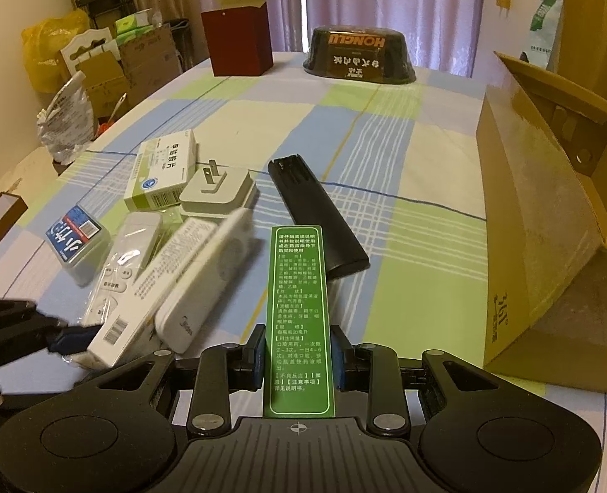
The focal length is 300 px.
closer one (the spot at (167, 198), the checked tablecloth @ (382, 146)) = The spot at (167, 198).
the spot at (473, 262) camera distance = 0.23 meters.
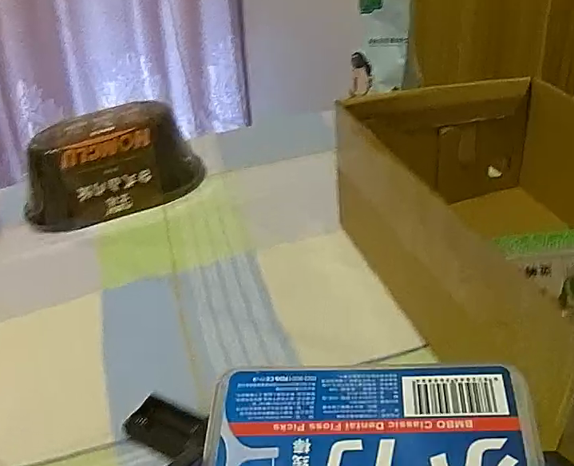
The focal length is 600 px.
closer one (the upside-down black instant-noodle bowl @ (110, 177), the spot at (299, 288)) = The spot at (299, 288).
the spot at (358, 53) camera distance = 0.67 meters.
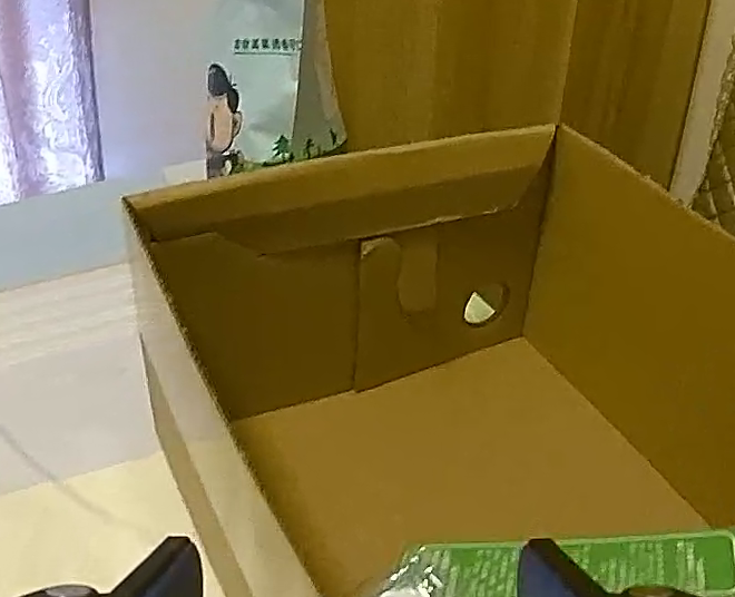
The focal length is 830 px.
closer one (the cardboard box @ (693, 331), the spot at (562, 395)) = The cardboard box @ (693, 331).
the spot at (337, 256) camera distance = 0.37 meters.
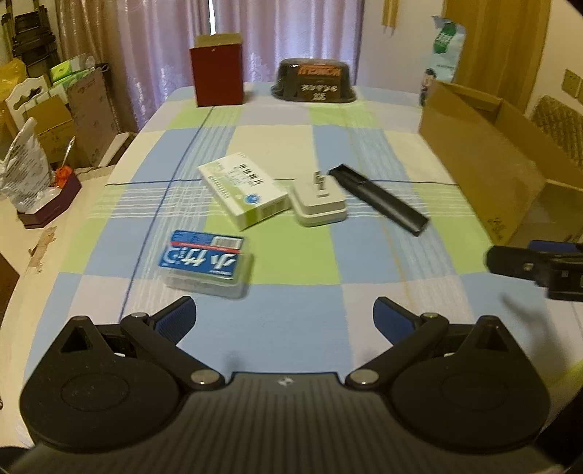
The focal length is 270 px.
closer one (the checked tablecloth @ (291, 284), the white plug adapter @ (319, 204)) = The checked tablecloth.
the black remote @ (379, 198) camera distance = 0.34 meters.
